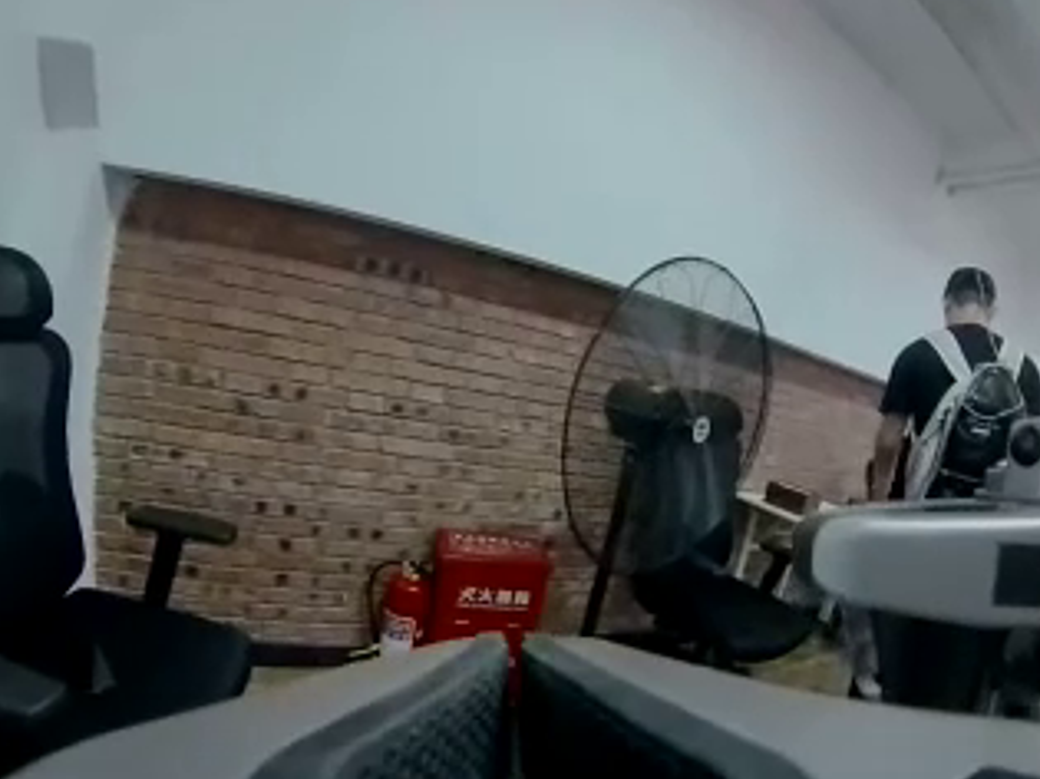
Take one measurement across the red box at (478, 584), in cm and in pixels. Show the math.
Real size ~ 37.3 cm
Edge pixels: (427, 584), (549, 584)
Size in pixels = 549 - 427 = 122 px
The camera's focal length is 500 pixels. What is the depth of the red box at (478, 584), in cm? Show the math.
Distance = focal length * real size / size in pixels = 500 * 37.3 / 122 = 152.9 cm
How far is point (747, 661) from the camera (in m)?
1.289
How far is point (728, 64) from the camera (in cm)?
158.7
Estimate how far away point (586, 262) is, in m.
1.494
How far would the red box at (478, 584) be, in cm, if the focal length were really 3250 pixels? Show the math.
Distance = focal length * real size / size in pixels = 3250 * 37.3 / 122 = 993.6 cm
